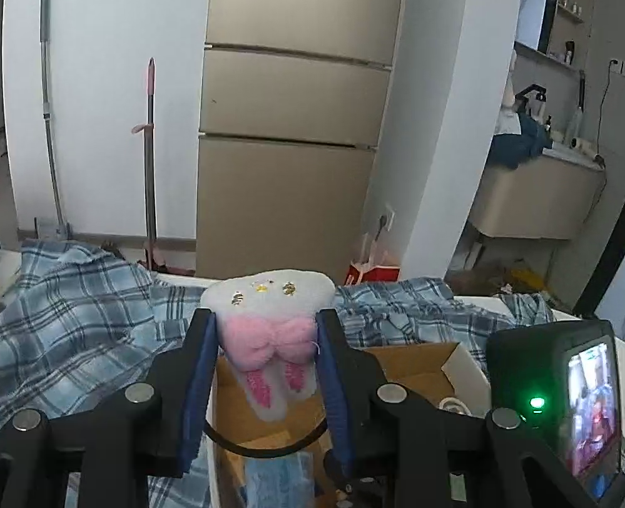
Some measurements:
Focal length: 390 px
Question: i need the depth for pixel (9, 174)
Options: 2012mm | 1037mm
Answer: 2012mm

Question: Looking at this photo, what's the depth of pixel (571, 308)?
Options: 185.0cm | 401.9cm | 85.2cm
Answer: 185.0cm

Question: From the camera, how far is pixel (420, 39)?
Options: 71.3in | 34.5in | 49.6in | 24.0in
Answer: 49.6in

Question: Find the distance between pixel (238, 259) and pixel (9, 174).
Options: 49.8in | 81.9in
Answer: 81.9in

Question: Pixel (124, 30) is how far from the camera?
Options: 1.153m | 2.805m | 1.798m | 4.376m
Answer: 1.153m

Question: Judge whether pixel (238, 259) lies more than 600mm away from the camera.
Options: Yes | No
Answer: Yes

